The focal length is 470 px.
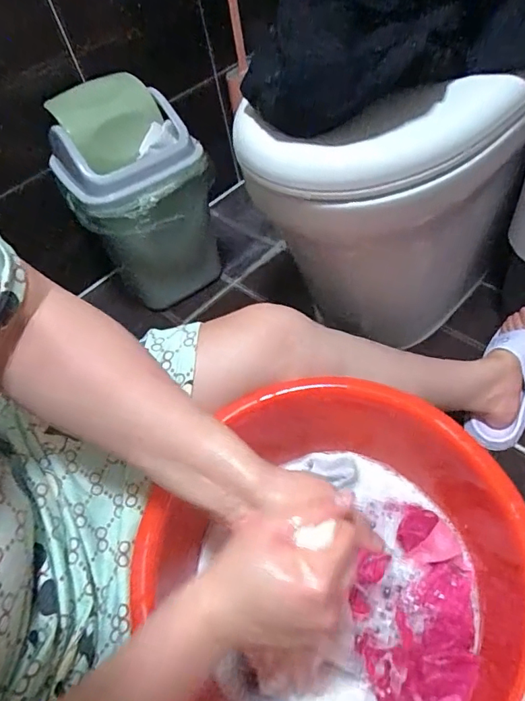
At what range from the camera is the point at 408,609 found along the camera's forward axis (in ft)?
1.595

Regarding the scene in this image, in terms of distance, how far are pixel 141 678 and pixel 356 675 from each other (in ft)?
0.878

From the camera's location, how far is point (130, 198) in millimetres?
809

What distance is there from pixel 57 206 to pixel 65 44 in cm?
29.4

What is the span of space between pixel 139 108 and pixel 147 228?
0.222 meters

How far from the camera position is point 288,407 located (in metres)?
0.642

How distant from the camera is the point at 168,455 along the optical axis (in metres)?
0.352

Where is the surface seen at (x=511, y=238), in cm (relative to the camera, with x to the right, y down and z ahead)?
(41.4, -18.5, 76.0)

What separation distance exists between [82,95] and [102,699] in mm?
934

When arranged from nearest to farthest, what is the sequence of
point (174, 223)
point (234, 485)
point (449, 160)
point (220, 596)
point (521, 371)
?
point (220, 596) → point (234, 485) → point (449, 160) → point (521, 371) → point (174, 223)

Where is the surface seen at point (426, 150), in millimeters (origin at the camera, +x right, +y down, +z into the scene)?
(188, -227, 529)

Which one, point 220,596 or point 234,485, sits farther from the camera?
point 234,485

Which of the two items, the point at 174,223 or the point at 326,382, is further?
the point at 174,223

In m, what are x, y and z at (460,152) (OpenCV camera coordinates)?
(0.234, -0.232, 0.543)

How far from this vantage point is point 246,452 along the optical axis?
1.172 ft

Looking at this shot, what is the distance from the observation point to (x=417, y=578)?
50.0 centimetres

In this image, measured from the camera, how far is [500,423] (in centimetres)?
73.1

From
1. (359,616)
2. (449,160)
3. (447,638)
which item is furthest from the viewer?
(449,160)

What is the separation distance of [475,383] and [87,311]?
584 millimetres

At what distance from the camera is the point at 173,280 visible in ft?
3.432

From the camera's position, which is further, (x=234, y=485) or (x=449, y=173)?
(x=449, y=173)

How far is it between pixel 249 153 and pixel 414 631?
1.847ft

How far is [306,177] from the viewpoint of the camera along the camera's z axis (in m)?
0.539
